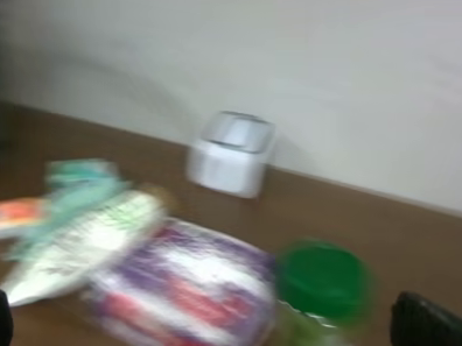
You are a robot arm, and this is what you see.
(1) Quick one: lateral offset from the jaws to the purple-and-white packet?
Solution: 13 mm to the left
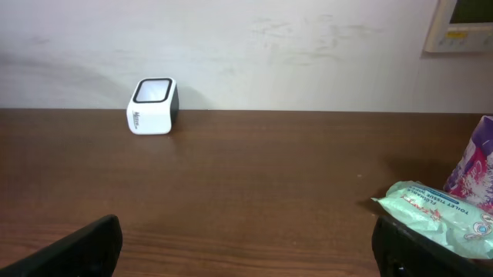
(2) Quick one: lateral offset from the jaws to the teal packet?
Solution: 226 mm to the right
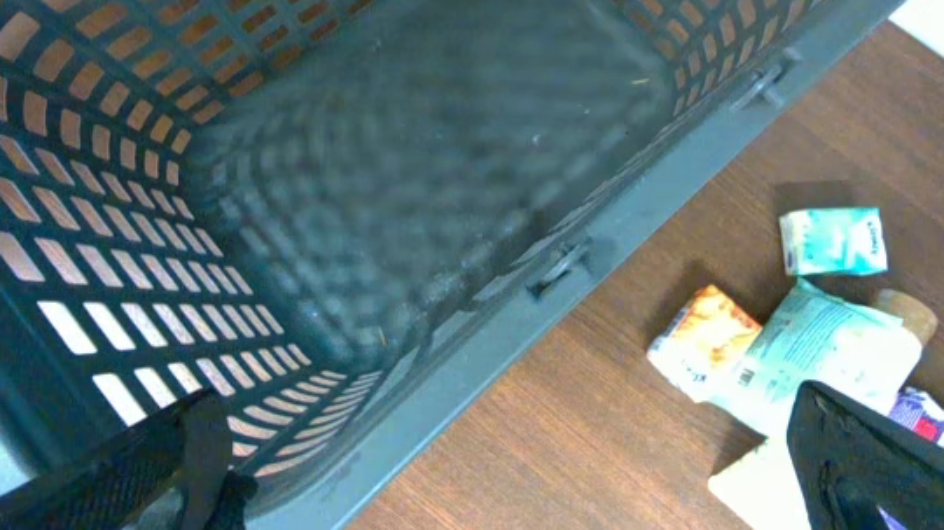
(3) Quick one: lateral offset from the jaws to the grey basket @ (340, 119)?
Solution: 129 mm to the left
